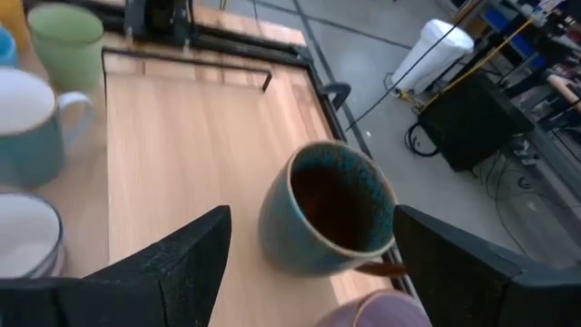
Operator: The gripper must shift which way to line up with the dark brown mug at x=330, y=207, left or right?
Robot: right
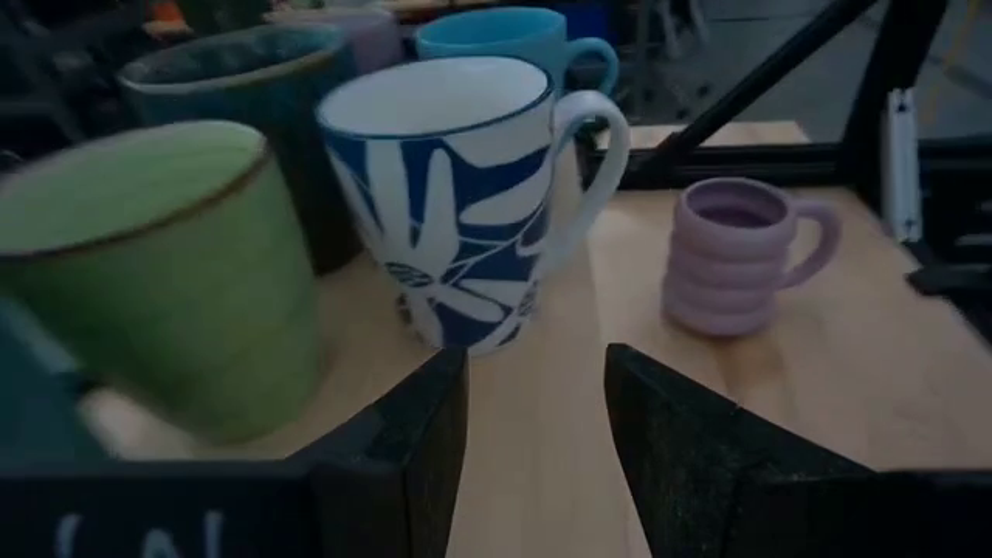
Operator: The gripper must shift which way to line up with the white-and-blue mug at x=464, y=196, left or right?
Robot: left
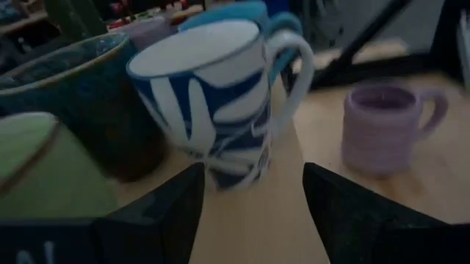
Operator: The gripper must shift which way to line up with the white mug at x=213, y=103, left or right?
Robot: left
